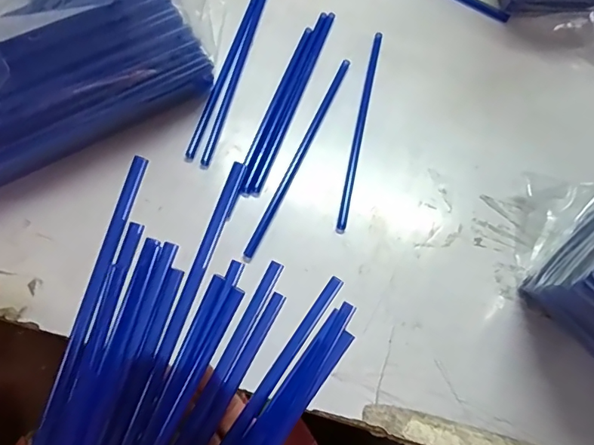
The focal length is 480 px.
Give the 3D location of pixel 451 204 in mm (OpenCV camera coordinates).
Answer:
(146, -18, 455)

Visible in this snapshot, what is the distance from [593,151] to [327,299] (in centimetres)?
35.3

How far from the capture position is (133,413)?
269 mm

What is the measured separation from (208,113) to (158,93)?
2.06 inches

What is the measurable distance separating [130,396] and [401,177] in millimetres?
312

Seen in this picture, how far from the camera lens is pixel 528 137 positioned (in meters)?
0.49

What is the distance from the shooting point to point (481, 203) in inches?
18.04

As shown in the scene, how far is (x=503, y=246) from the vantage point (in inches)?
17.24

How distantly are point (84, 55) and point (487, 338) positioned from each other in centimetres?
42.6

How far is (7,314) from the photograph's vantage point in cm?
37.8

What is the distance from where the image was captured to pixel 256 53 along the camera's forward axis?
518 mm

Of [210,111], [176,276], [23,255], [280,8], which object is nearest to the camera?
[176,276]

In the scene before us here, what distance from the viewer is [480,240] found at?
439 mm

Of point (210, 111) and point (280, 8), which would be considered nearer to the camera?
point (210, 111)

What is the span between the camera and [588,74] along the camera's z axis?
54.7 cm

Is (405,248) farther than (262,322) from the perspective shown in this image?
Yes

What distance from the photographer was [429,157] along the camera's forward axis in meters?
0.48

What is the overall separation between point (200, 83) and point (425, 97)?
0.23 metres

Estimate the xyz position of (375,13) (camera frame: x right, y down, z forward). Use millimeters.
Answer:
(91, -243, 557)

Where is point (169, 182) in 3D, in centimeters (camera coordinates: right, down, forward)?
(-12.0, -3.8, 44.8)

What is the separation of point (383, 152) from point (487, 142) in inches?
4.25

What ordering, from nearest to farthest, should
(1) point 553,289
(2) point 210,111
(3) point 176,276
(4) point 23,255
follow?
(3) point 176,276 → (1) point 553,289 → (4) point 23,255 → (2) point 210,111

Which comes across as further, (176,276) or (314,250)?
(314,250)
